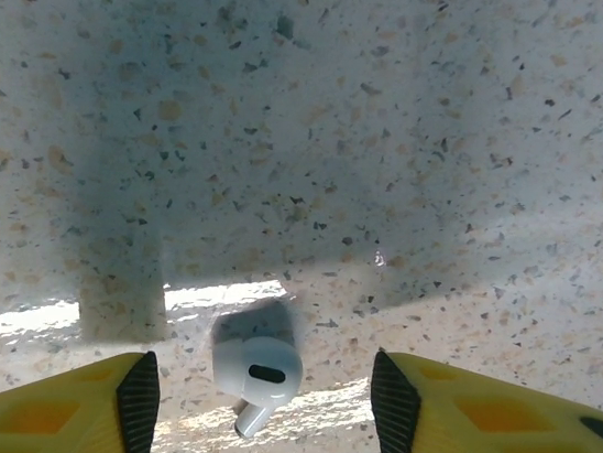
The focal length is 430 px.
Fingertips to the white earbud at (256, 373): how far? 0.2 inches
